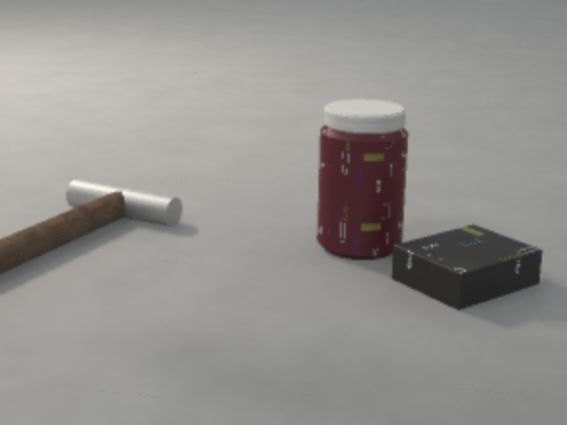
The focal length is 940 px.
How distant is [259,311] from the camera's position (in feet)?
2.19

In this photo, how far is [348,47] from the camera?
1870 millimetres

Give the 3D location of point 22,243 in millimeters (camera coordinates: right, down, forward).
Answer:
(-202, 24, 727)

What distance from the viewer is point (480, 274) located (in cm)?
67.7

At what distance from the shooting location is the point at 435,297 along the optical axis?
2.262 feet

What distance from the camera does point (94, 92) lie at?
1.40m

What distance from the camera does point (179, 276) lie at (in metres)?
0.72

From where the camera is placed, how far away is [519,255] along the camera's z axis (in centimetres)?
70.1

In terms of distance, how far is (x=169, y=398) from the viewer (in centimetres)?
54.9

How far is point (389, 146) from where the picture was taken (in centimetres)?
73.2
